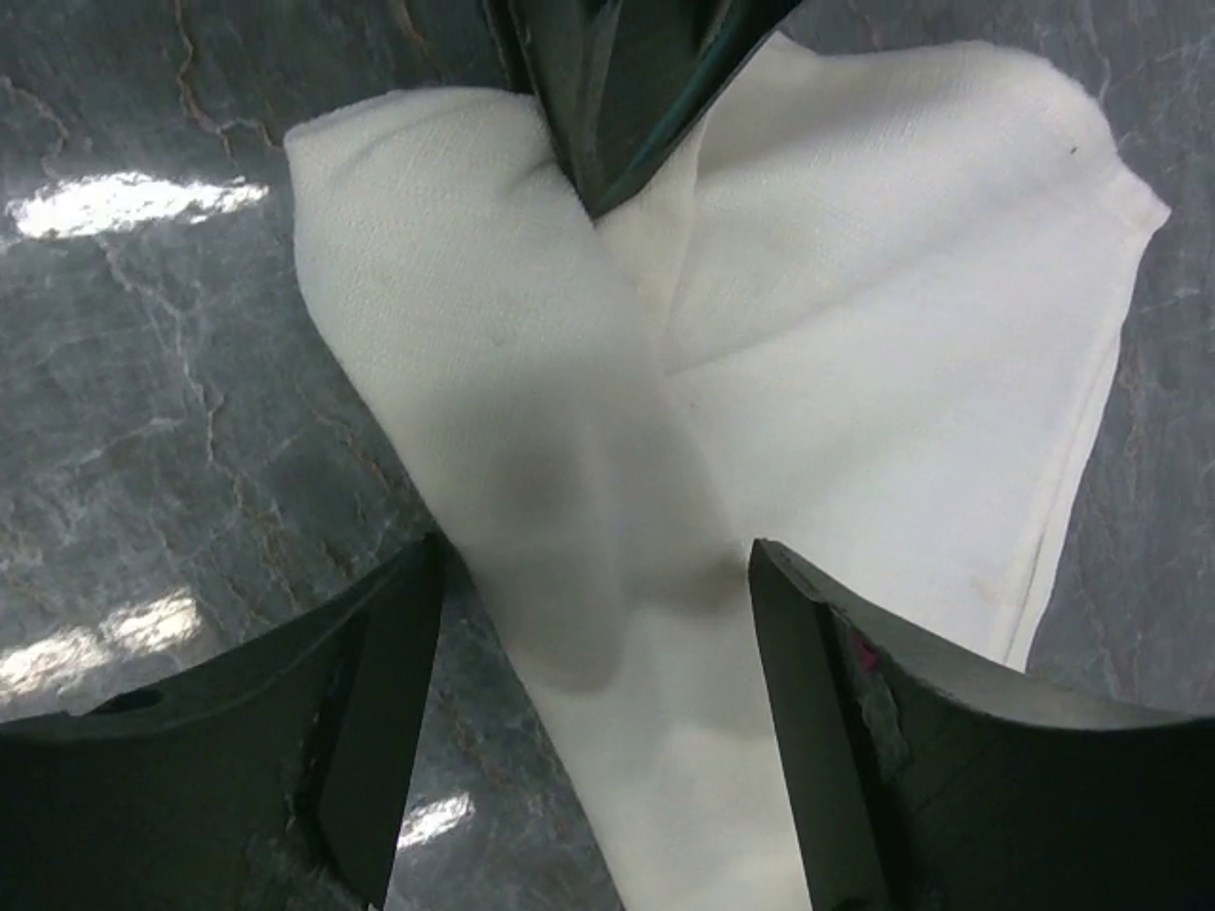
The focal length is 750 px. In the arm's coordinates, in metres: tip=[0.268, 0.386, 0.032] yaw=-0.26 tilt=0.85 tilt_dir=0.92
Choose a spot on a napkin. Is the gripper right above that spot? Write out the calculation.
Napkin: at (855, 323)
Spot straight below the gripper: (586, 556)
Gap right in the picture ≈ 0.075 m
Gap up in the picture ≈ 0.050 m
Picture right, in the arm's axes = (cos(yaw), sin(yaw)) = (cos(-0.26), sin(-0.26)) = (0.966, -0.257)
Picture up, in the arm's axes = (-sin(yaw), cos(yaw)) = (0.257, 0.966)
Move = gap right * picture right + gap up * picture up = 0.075 * (0.966, -0.257) + 0.050 * (0.257, 0.966) = (0.085, 0.029) m
Goal = tip + move = (0.268, 0.386) + (0.085, 0.029) = (0.353, 0.415) m
Length of the move = sqrt(0.085^2 + 0.029^2) = 0.090 m
Lined up (within 0.02 m)? 0.090 >= 0.02, so no
